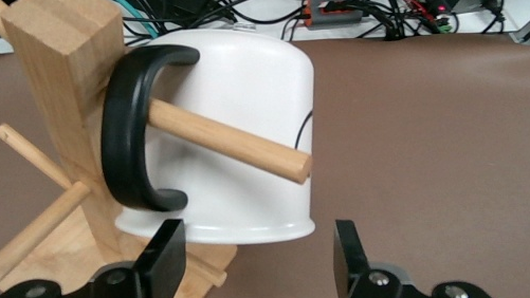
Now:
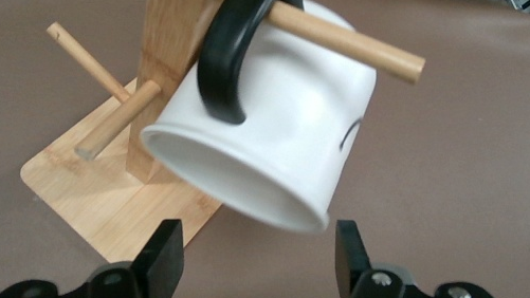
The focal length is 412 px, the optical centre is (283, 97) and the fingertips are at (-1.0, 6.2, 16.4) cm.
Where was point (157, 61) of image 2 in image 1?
[74, 164]
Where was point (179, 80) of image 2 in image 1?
[99, 180]
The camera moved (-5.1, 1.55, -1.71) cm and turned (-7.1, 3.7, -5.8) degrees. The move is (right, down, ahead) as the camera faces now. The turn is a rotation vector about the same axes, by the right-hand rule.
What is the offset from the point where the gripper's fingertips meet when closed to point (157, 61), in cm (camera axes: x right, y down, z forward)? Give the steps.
Match in image 1: (74, 164)
Lens distortion: small
Corrected for the turn = (74, 164) rotated by (7.1, -3.7, 5.8) degrees = (38, 91)
Disparity in x = 38 - 157 = -119 px
Pixels from centre = 38 - 283 = -245 px
Depth = (focal length × move right - pixels from centre × move ahead) / disparity = (412 × (-5.1) - (-245) × (-1.71)) / (-119) = (-2101.2 - 418.95) / (-119) = -2520.15 / (-119) = 21.2 cm
Right of the camera = (x - centre x) × depth / focal length = (157 - 283) × 21.2 / 412 = -6.5 cm
Down from the camera = (y - centre y) × depth / focal length = (61 - 97) × 21.2 / 412 = -1.9 cm
Offset = (right, down, depth) - fingertips = (-6.5, -1.9, 21.2) - (-1.0, 6.2, 16.4) = (-5.5, -8.1, 4.8) cm
Would closing now pinch that exact spot? no
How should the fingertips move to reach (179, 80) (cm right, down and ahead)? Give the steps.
Match in image 1: (99, 180)
Lens distortion: small
Corrected for the turn = (99, 180) rotated by (7.1, -3.7, 5.8) degrees = (64, 109)
Disparity in x = 64 - 179 = -115 px
Pixels from centre = 64 - 283 = -219 px
Depth = (focal length × move right - pixels from centre × move ahead) / disparity = (412 × (-5.1) - (-219) × (-1.71)) / (-115) = (-2101.2 - 374.49) / (-115) = -2475.69 / (-115) = 21.5 cm
Right of the camera = (x - centre x) × depth / focal length = (179 - 283) × 21.5 / 412 = -5.4 cm
Down from the camera = (y - centre y) × depth / focal length = (80 - 97) × 21.5 / 412 = -0.9 cm
Offset = (right, down, depth) - fingertips = (-5.4, -0.9, 21.5) - (-1.0, 6.2, 16.4) = (-4.4, -7.1, 5.1) cm
Would closing now pinch that exact spot? no
